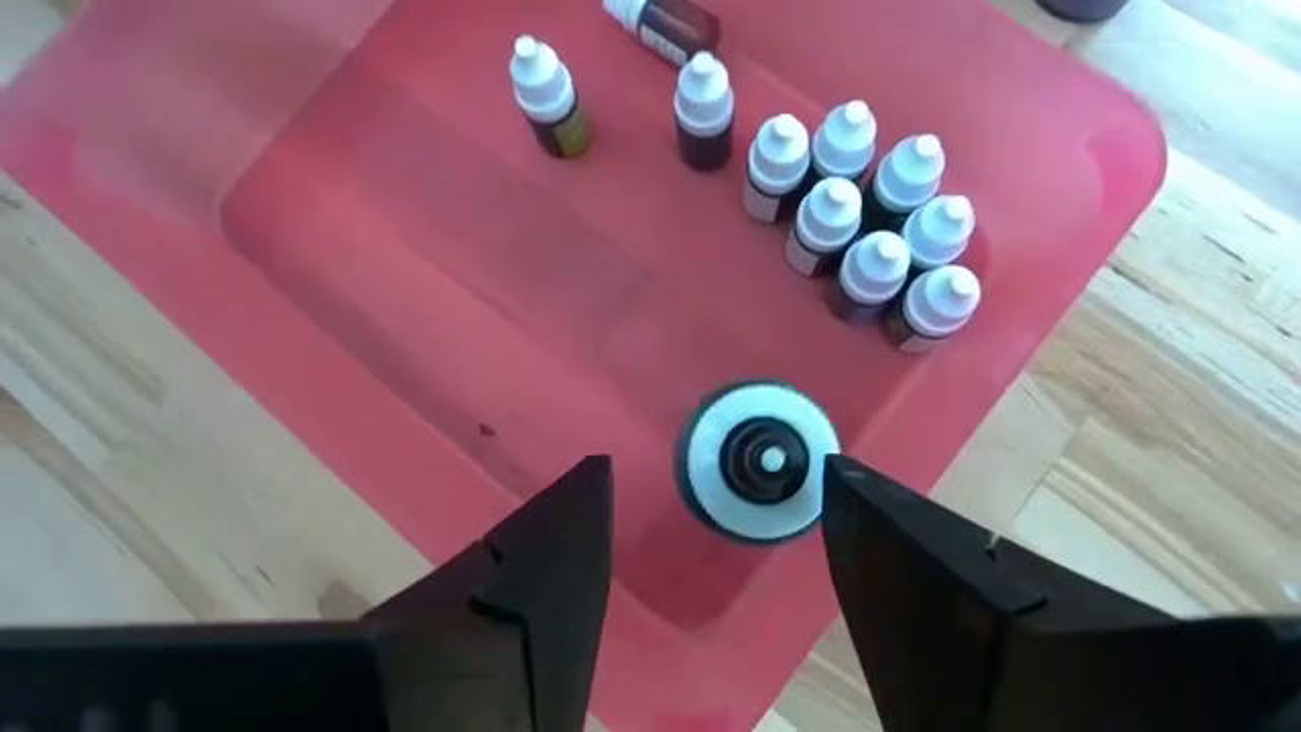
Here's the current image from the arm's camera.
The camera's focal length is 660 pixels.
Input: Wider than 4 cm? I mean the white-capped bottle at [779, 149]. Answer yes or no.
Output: No.
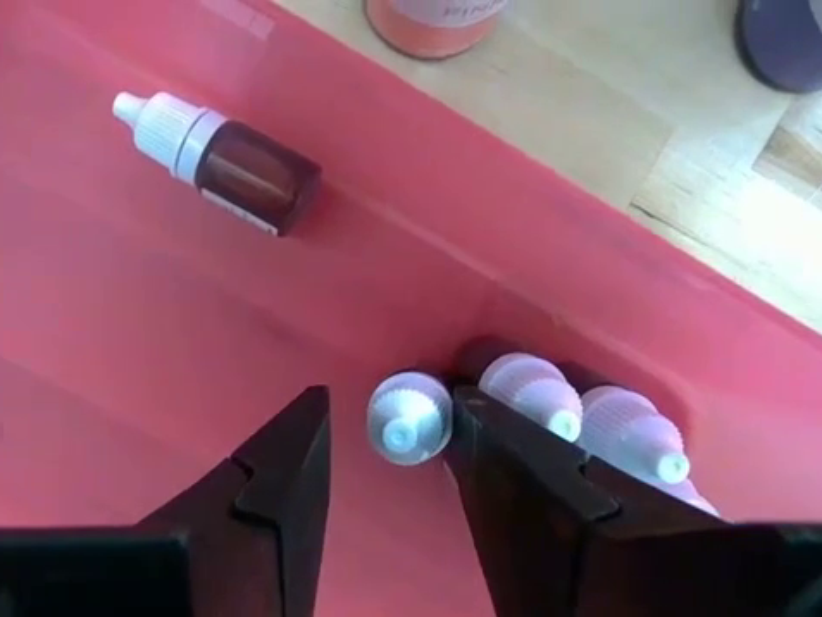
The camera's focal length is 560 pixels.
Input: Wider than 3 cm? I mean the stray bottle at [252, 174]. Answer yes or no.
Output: No.
